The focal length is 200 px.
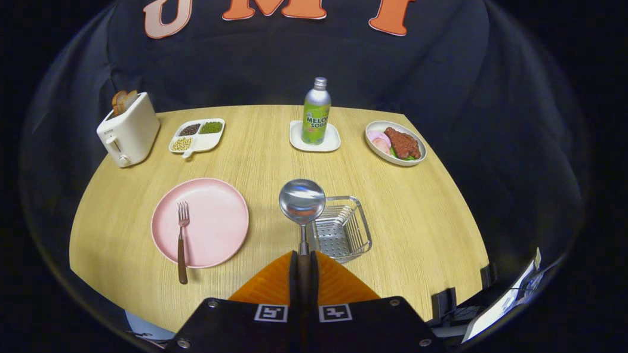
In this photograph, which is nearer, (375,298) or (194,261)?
(375,298)

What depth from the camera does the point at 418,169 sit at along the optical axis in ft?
1.562

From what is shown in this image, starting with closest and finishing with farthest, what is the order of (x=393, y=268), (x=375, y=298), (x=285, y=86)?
(x=375, y=298), (x=393, y=268), (x=285, y=86)

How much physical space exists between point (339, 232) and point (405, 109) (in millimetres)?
726

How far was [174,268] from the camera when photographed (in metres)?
0.234

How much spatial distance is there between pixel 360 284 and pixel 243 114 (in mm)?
622

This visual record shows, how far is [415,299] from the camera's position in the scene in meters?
0.238

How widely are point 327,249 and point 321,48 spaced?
0.687m

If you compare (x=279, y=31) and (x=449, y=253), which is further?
(x=279, y=31)

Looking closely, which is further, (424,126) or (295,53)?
(424,126)

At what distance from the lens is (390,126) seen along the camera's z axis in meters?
0.568

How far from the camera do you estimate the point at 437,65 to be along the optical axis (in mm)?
563

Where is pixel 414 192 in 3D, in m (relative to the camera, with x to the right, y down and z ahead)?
(0.239, 0.043, 0.420)

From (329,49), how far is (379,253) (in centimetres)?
70.4

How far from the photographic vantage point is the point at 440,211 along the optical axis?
38.5 cm

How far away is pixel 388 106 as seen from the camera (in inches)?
29.32

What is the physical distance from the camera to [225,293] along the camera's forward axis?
0.748ft

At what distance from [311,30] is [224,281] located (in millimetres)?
800

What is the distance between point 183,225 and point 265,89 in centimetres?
61.2

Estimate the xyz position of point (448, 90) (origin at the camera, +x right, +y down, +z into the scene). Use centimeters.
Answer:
(62.2, -44.4, 64.8)

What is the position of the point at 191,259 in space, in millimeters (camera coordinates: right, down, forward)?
(-201, 160, 249)

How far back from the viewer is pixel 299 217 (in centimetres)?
15.0

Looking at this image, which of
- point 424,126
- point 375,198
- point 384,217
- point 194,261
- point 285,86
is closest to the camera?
point 194,261
